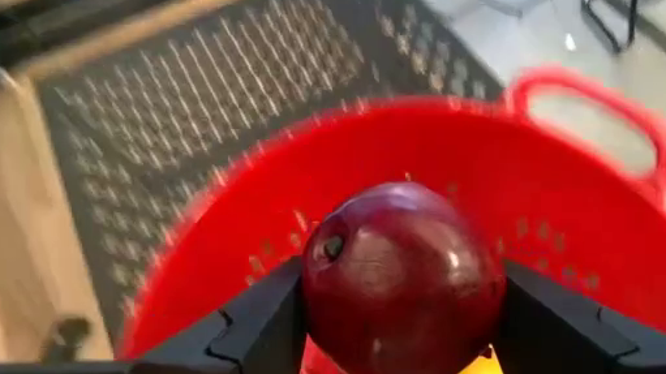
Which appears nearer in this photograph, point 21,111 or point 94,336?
point 94,336

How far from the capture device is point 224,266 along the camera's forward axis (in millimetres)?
130

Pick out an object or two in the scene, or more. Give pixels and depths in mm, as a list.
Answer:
- red colander [589, 244]: 128 mm
- dark red fruit [402, 286]: 83 mm

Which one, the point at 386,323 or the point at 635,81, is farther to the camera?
the point at 635,81

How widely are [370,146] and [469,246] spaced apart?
0.205 feet

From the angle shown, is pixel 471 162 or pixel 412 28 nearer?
pixel 471 162

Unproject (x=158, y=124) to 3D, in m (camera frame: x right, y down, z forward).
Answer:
(-0.091, -0.033, 0.229)

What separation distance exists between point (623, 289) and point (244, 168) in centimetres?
11.9

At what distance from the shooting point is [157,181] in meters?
0.214

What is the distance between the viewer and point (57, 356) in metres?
0.301

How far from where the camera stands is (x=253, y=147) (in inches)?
8.65

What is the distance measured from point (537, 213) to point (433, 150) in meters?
0.041

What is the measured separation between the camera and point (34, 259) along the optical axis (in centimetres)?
34.7

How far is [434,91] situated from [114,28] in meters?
0.381

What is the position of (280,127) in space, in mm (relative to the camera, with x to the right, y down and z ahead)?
(-27, -31, 224)

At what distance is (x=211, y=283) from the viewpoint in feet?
0.413

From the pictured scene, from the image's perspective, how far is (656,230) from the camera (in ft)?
0.365

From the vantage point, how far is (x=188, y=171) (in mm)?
216
